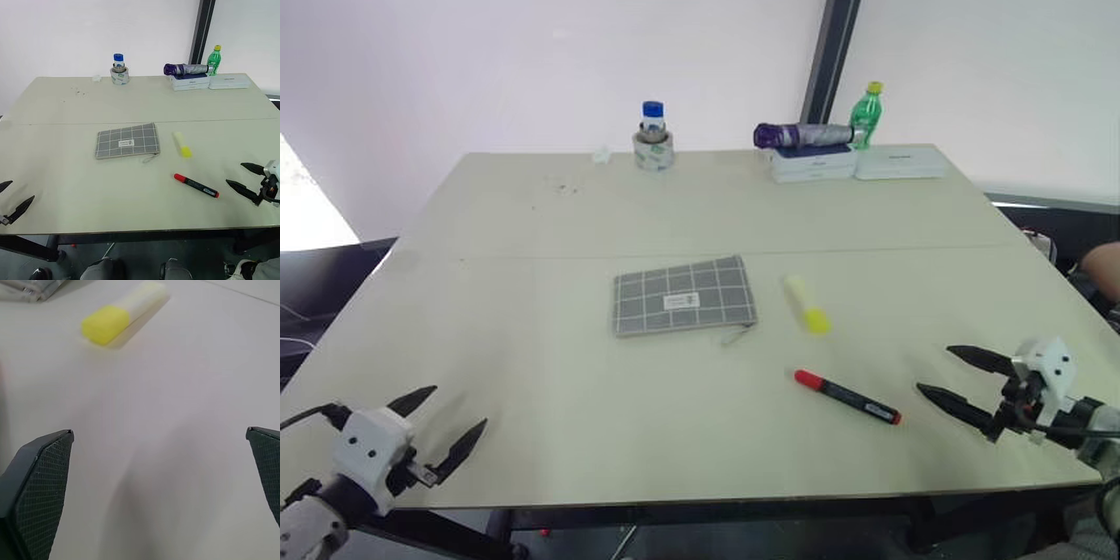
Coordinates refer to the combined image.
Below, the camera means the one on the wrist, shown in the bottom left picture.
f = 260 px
Question: Before the grasp: does the highlighter @ (123, 311) fit within a 0.04 meters grip aperture?
Answer: Yep.

